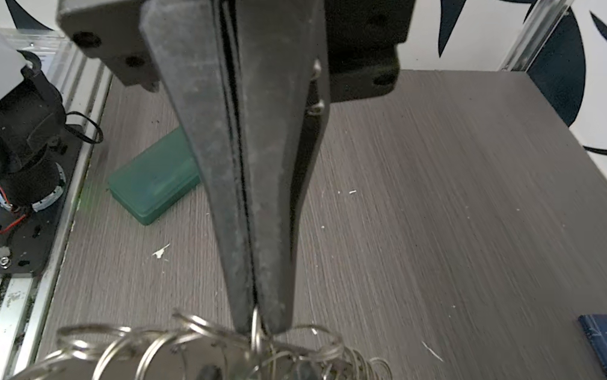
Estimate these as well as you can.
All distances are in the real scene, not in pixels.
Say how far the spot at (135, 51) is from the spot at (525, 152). Around 63.2 centimeters.
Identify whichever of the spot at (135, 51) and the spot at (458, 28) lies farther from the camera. The spot at (458, 28).
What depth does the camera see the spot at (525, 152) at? Around 62.7 centimeters.
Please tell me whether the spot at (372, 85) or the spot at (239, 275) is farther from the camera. The spot at (372, 85).
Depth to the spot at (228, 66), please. Around 9.6 centimeters.
